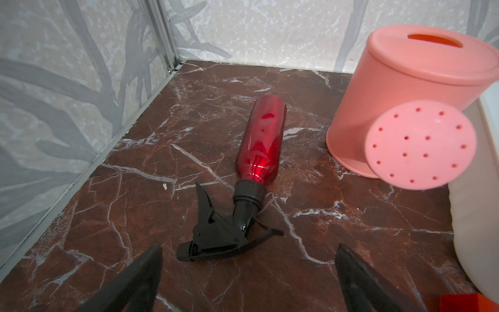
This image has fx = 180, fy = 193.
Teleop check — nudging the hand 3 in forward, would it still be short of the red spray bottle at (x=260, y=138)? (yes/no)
Yes.
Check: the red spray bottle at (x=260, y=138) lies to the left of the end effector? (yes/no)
No.
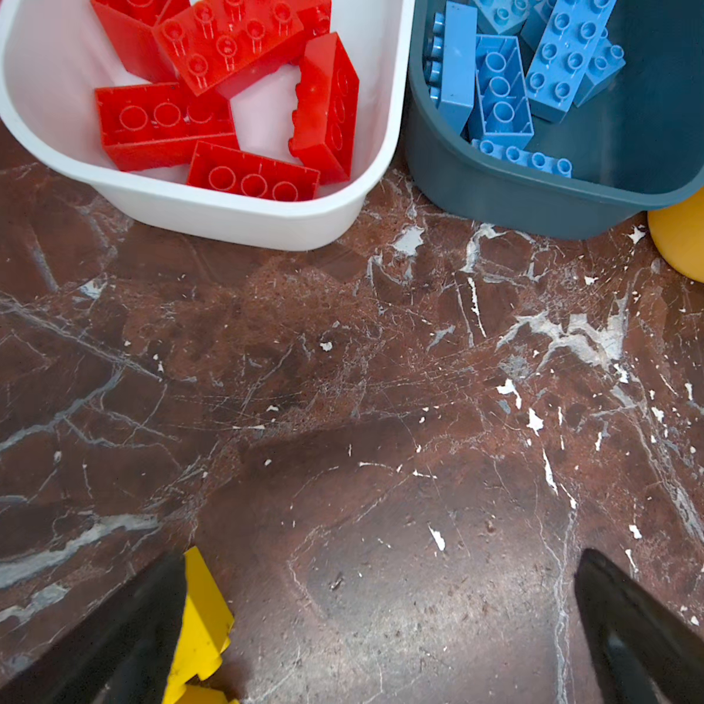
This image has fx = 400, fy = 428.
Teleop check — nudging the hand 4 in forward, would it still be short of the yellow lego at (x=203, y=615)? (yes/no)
No.
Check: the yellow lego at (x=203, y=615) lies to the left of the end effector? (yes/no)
Yes.
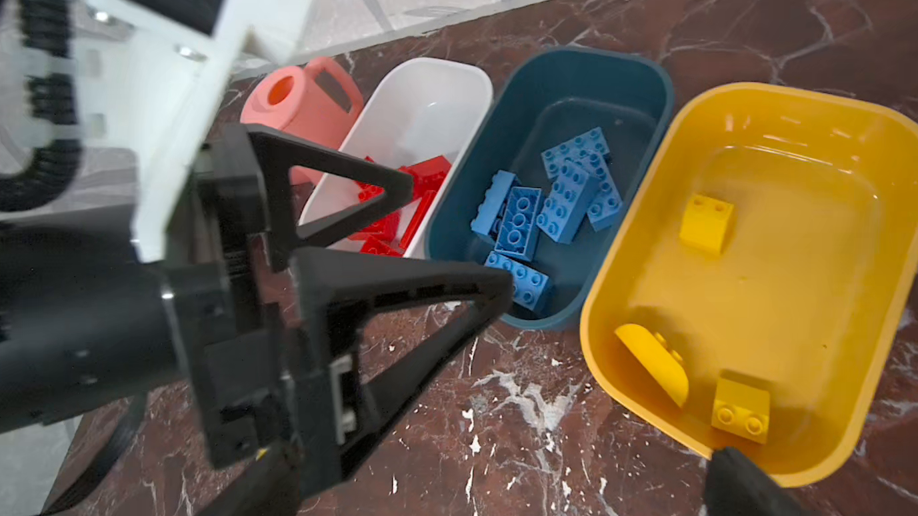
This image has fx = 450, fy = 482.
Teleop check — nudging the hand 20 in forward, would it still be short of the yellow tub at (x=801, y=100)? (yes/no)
No.
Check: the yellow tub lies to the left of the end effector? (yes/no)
No.
